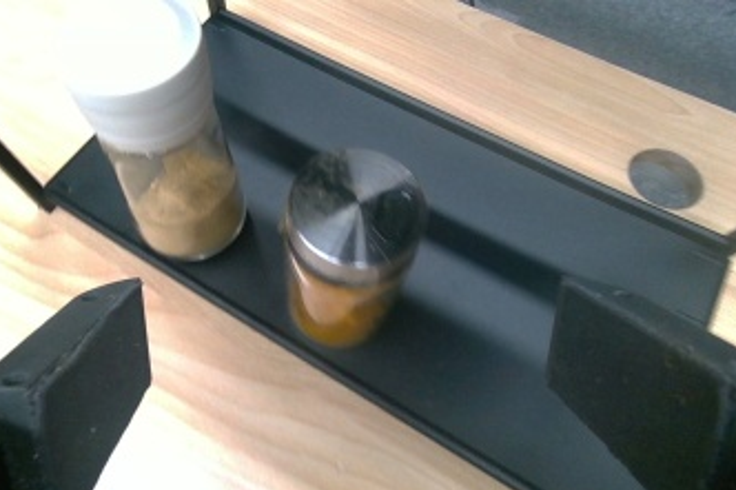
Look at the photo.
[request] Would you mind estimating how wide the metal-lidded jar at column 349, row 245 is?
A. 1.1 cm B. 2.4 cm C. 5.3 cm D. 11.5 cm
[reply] C.
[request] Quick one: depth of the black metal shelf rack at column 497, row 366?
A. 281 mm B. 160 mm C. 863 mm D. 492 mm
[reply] A.
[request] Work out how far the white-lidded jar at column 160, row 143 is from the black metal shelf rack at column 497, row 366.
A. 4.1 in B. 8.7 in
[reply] B.
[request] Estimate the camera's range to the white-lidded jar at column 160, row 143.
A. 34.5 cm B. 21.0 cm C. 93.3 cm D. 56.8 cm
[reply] B.
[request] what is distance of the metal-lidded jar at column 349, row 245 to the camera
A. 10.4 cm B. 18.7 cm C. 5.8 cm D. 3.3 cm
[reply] B.
